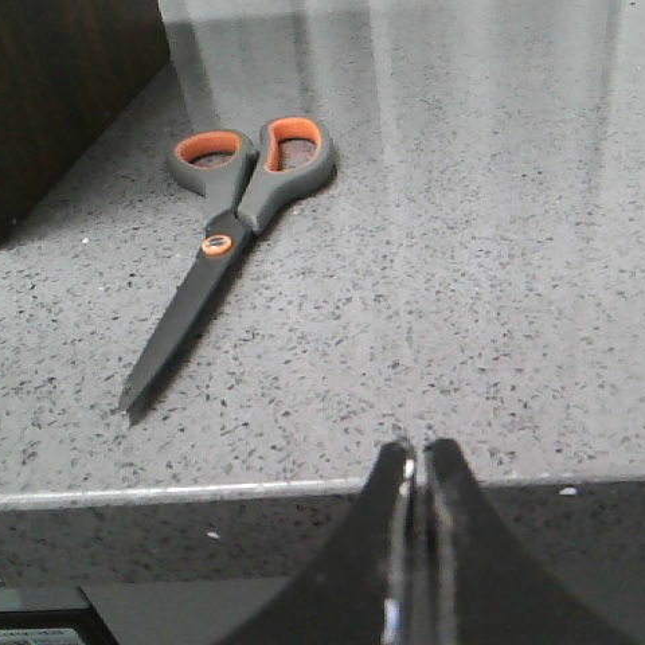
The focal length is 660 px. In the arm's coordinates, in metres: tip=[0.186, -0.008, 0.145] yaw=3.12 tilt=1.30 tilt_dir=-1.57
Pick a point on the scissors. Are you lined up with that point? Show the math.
Scissors: at (245, 188)
Spot straight below the gripper: (438, 608)
Error right in the picture ≈ -0.075 m
Error up in the picture ≈ 0.186 m
Picture right, in the arm's axes = (cos(yaw), sin(yaw)) = (cos(3.12), sin(3.12)) = (-1.000, 0.022)
Picture up, in the arm's axes = (-sin(yaw), cos(yaw)) = (-0.022, -1.000)
Move = error right × picture right + error up × picture up = -0.075 × (-1.000, 0.022) + 0.186 × (-0.022, -1.000) = (0.071, -0.188) m
Target = tip + move = (0.186, -0.008) + (0.071, -0.188) = (0.257, -0.196) m
Length of the move = √(0.071² + (-0.188)²) = 0.201 m
Lined up (within 0.02 m)? 0.201 ≥ 0.02, so no
